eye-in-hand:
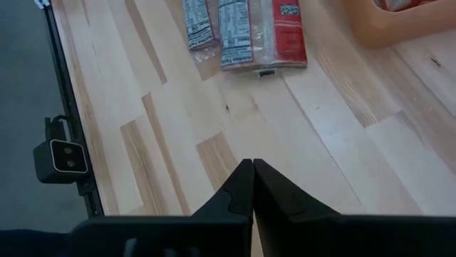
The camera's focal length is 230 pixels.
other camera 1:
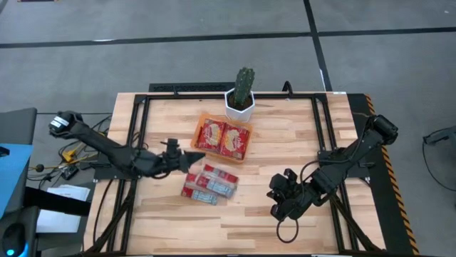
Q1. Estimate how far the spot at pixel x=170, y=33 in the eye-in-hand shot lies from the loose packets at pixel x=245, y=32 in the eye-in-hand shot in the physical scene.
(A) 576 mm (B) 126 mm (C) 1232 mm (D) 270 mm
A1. (B) 126 mm

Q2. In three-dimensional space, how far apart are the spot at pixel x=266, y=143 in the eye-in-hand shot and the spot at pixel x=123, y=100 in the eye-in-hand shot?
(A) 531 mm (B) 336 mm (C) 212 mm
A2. (C) 212 mm

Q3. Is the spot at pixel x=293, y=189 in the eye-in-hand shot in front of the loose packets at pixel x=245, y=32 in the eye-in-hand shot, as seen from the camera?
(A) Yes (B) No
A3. (A) Yes

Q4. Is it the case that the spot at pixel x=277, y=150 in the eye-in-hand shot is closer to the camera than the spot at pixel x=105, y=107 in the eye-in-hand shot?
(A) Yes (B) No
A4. (A) Yes

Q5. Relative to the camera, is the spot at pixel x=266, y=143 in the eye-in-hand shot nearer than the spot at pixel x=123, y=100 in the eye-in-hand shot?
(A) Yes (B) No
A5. (A) Yes

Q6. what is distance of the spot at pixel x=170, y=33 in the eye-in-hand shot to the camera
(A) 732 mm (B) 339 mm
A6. (B) 339 mm

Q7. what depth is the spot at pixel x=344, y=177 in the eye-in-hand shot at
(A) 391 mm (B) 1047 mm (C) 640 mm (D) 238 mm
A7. (D) 238 mm

